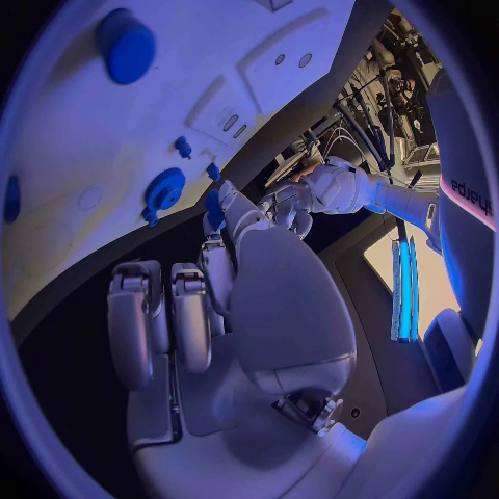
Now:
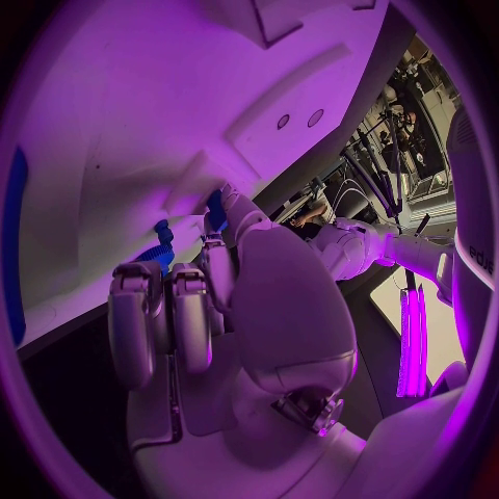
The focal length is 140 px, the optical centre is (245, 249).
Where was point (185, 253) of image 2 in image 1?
[191, 188]
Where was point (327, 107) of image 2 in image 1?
[315, 53]
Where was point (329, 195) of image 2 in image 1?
[323, 152]
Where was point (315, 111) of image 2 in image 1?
[304, 55]
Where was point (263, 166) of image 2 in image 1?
[264, 98]
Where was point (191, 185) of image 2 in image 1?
[211, 101]
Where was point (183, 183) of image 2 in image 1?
[205, 99]
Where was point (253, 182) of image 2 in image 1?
[253, 115]
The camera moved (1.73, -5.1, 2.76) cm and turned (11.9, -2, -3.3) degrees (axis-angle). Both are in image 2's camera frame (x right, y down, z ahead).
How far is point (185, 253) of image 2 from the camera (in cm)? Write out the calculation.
In image 1: (191, 188)
Lens distortion: too large to triangulate
Depth ≈ 23.9 cm
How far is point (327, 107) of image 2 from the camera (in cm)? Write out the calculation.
In image 1: (315, 53)
Lens distortion: too large to triangulate
Depth ≈ 10.0 cm
